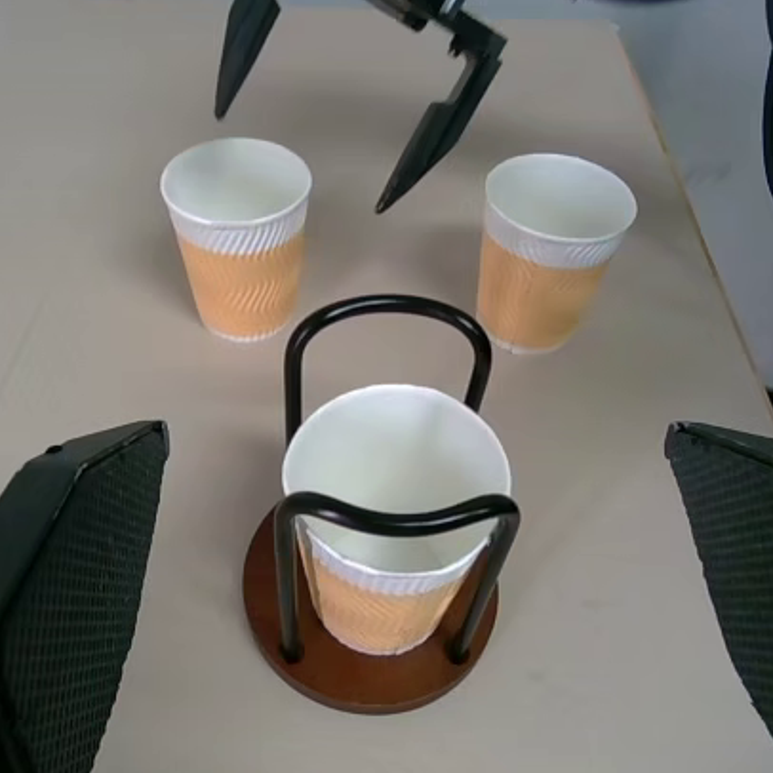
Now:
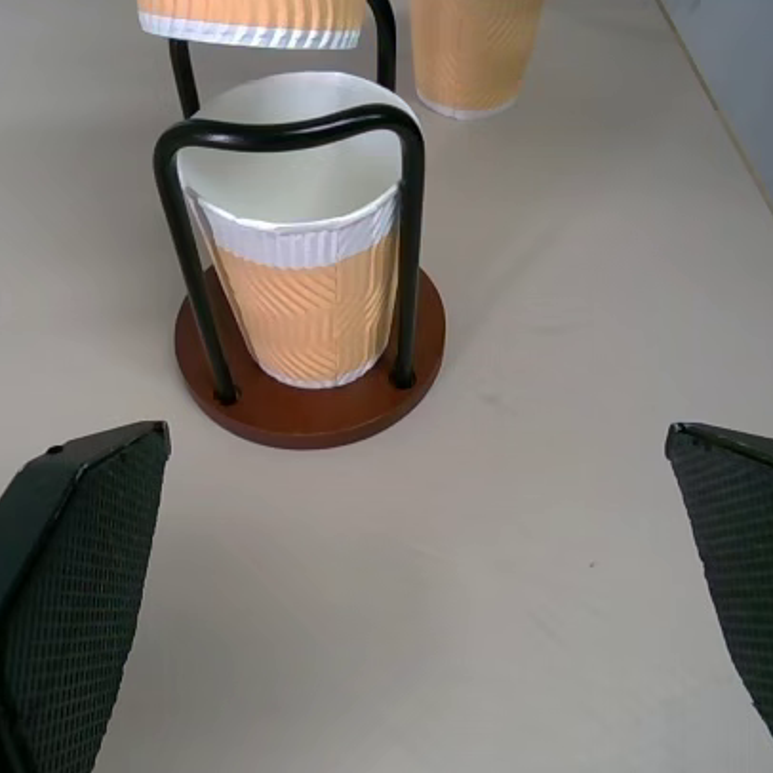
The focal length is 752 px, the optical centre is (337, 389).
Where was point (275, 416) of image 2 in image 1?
[335, 680]
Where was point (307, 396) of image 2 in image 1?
[365, 661]
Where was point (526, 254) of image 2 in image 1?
[573, 515]
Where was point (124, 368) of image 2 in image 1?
[192, 600]
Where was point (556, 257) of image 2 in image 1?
[601, 522]
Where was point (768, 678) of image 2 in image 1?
on the gripper
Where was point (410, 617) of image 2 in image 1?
out of view
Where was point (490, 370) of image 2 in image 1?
[535, 642]
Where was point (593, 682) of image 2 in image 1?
out of view
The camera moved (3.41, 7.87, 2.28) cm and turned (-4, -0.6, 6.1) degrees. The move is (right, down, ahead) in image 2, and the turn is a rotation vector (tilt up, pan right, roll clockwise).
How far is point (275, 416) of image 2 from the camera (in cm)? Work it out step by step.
In image 1: (335, 680)
Lens distortion: small
With the camera's turn undone = (335, 680) rotated by (4, 0.6, -6.1) degrees = (370, 619)
Parallax in y = 619 − 416 = 203 px
Pixels from centre = 619 − 389 = 230 px
Depth = (focal length × move down − pixels from centre × move ahead) / parallax = (752 × 7.87 − 230 × 2.28) / 203 = (5918.24 − 524.4) / 203 = 5393.84 / 203 = 26.6 cm
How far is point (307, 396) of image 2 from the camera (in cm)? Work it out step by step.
In image 1: (365, 661)
Lens distortion: small
With the camera's turn undone = (365, 661) rotated by (4, 0.6, -6.1) degrees = (398, 598)
Parallax in y = 598 − 396 = 202 px
Pixels from centre = 598 − 389 = 209 px
Depth = (focal length × move down − pixels from centre × move ahead) / parallax = (752 × 7.87 − 209 × 2.28) / 202 = (5918.24 − 476.52) / 202 = 5441.72 / 202 = 26.9 cm
